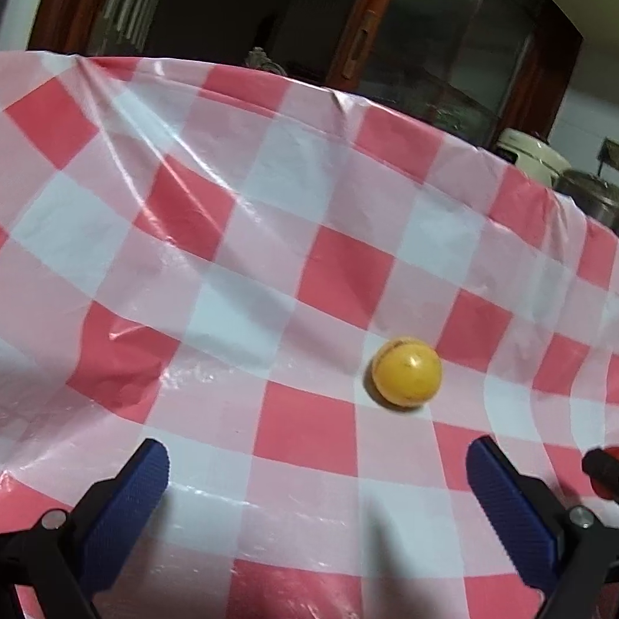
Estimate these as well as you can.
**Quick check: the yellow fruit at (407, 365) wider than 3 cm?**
yes

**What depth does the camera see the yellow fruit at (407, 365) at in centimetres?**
It's roughly 21.7 cm from the lens.

